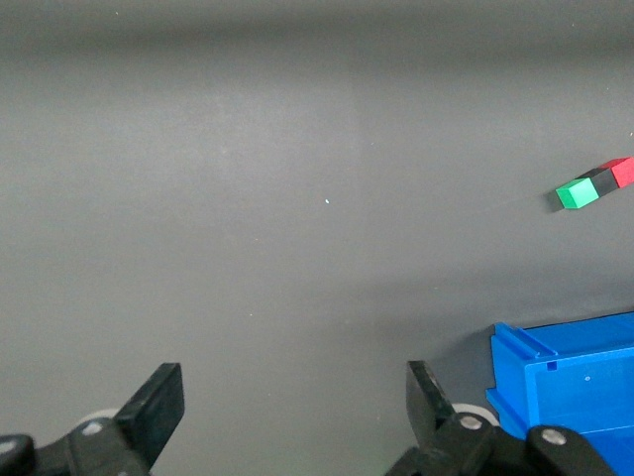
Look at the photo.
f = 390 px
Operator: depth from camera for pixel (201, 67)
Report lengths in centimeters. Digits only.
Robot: 58.9
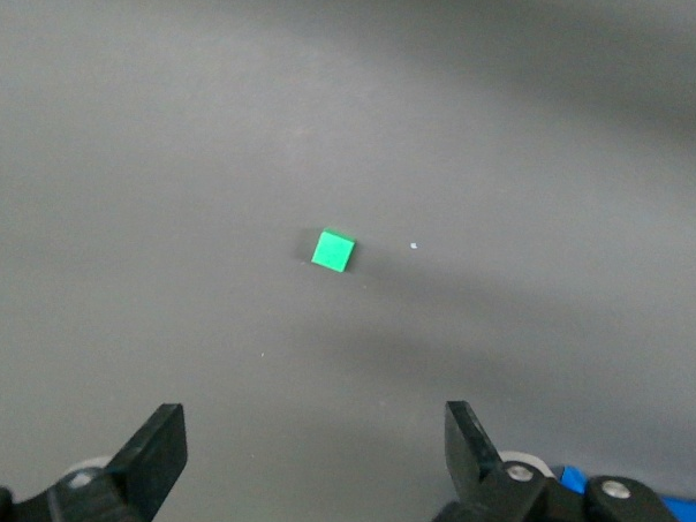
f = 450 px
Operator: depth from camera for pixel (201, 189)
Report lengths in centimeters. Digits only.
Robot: 50.8
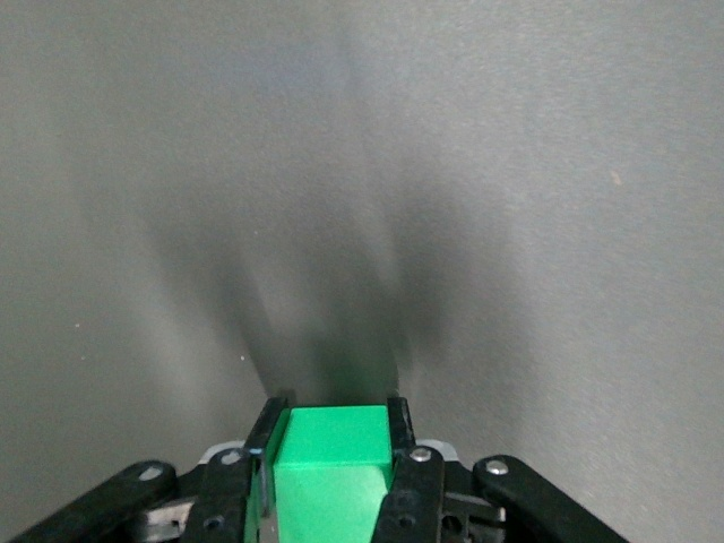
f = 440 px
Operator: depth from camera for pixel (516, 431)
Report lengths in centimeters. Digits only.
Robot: 15.6
